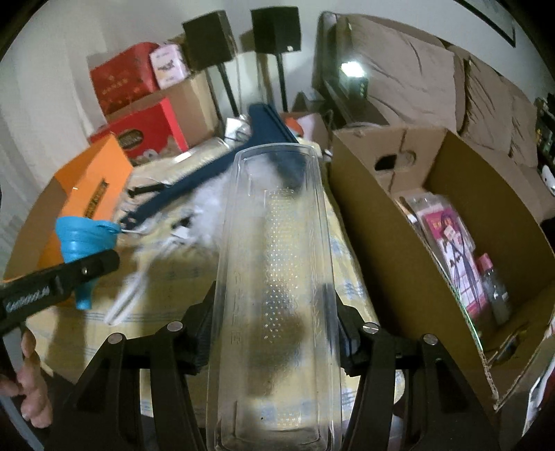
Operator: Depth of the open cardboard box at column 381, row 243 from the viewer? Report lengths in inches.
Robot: 7.6 inches
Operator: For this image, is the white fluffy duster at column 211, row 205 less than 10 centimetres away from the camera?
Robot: No
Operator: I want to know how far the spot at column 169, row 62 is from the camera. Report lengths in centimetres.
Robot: 50.3 centimetres
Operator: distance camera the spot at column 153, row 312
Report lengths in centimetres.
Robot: 18.8 centimetres
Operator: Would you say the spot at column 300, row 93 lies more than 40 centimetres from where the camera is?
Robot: Yes
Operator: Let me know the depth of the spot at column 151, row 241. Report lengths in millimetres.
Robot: 249 millimetres
